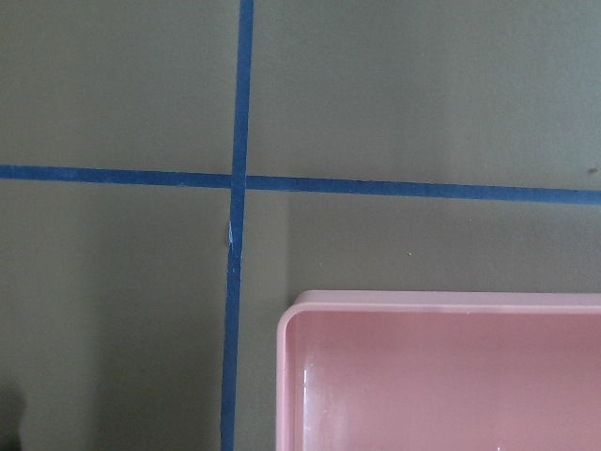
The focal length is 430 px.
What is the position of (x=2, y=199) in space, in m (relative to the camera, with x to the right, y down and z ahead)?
(-0.214, -0.018, 0.310)

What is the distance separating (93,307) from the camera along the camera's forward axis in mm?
311

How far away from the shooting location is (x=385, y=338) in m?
0.31

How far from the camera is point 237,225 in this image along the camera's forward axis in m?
0.31

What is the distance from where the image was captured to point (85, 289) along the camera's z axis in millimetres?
311

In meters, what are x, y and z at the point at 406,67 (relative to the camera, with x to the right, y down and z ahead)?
(0.076, -0.115, 0.317)

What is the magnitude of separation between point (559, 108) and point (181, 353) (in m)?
0.33

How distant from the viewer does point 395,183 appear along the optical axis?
1.038 ft

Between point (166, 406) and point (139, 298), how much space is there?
8.0cm

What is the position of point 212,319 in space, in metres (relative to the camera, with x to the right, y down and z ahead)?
(-0.064, 0.069, 0.313)

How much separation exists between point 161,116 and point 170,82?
1.00 inches

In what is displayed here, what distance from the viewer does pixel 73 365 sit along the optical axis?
12.21 inches

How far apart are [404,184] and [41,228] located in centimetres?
26.3

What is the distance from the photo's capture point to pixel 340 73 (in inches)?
12.44

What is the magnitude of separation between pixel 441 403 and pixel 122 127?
0.992 ft

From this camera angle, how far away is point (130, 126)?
312 mm

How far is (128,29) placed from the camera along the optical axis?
1.026 feet

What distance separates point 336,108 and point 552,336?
22.7cm
